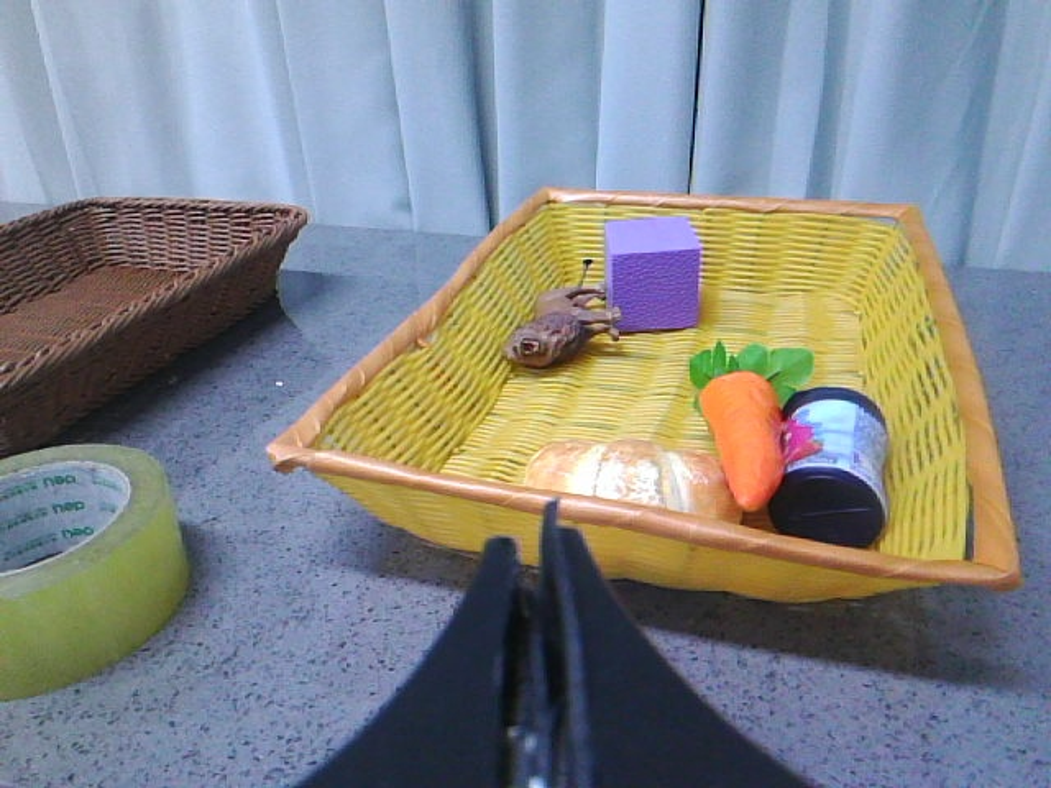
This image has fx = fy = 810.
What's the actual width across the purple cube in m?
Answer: roughly 0.063 meters
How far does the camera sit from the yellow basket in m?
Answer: roughly 0.445 meters
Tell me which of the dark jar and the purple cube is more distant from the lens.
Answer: the purple cube
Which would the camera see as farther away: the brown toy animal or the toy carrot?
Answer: the brown toy animal
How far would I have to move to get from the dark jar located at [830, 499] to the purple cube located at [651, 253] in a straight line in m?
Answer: roughly 0.237 meters
